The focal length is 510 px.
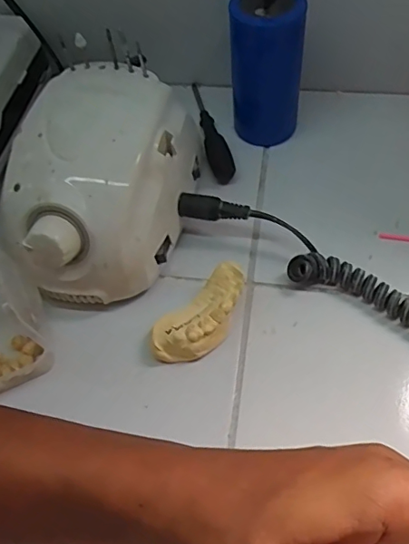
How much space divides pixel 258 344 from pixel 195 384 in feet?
0.145

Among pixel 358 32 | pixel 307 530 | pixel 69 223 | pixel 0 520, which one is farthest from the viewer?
pixel 358 32

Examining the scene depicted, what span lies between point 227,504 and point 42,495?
77 millimetres

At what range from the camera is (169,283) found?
33.6cm

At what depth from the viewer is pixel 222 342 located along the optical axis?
311 mm

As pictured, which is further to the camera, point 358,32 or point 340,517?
point 358,32

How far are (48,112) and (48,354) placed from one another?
14.5cm

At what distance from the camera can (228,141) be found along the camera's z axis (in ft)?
1.263

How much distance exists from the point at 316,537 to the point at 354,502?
1.8cm

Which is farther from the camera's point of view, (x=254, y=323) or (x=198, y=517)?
(x=254, y=323)

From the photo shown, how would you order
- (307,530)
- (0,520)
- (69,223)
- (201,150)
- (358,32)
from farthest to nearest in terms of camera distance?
(358,32), (201,150), (69,223), (0,520), (307,530)

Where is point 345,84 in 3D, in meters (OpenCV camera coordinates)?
(0.121, -0.162, 0.441)

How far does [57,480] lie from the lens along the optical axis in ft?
0.703

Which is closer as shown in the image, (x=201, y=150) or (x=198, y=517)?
(x=198, y=517)

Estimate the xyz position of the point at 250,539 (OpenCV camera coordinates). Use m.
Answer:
(0.017, 0.096, 0.184)

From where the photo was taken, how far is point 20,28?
36.8cm

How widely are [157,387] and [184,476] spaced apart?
9.1 centimetres

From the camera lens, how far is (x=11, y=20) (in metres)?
0.365

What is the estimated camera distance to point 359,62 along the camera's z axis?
440 mm

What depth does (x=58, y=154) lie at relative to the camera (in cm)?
29.4

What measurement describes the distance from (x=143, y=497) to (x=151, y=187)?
169mm

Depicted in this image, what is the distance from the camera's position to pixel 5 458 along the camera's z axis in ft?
0.708

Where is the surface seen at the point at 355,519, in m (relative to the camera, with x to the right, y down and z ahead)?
(0.054, 0.088, 0.182)
